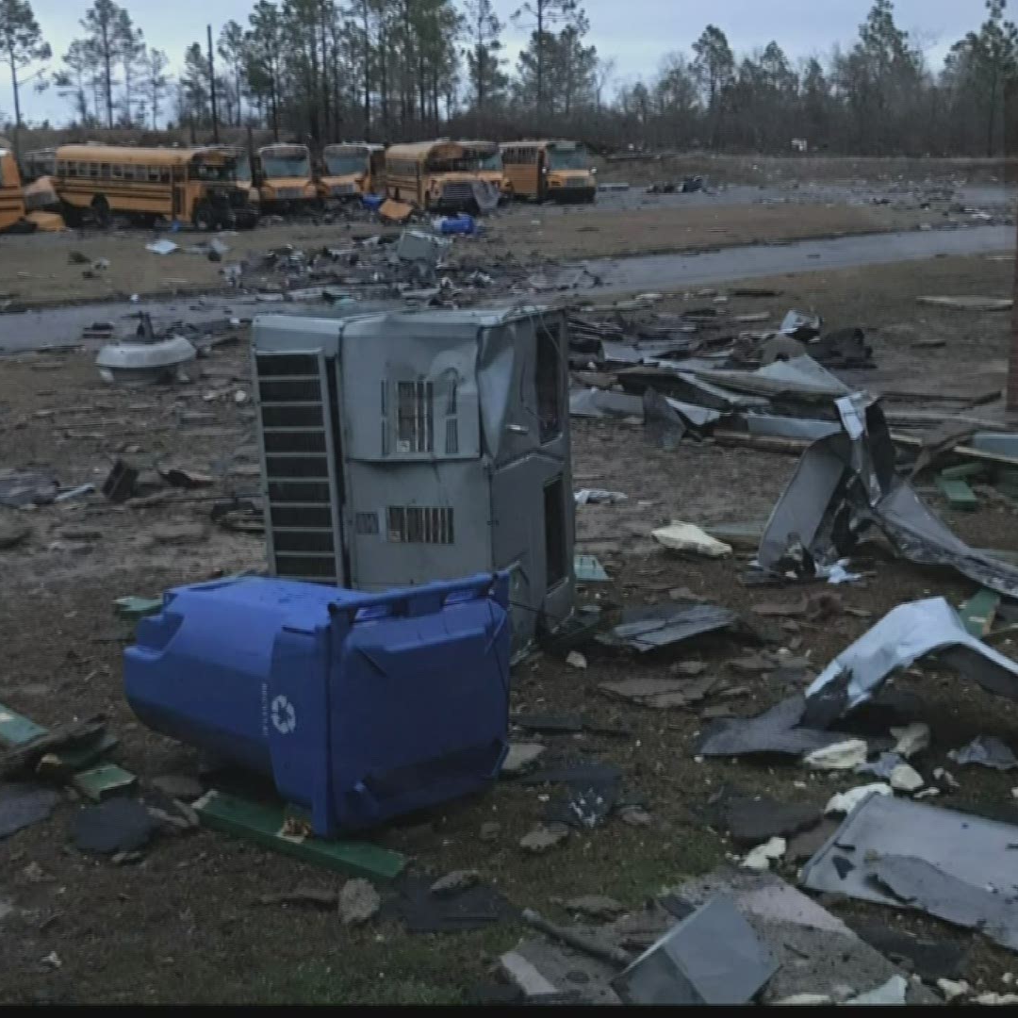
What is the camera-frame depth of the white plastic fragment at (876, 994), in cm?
358.0
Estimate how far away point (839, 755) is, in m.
5.141
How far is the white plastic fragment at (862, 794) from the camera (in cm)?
476.2
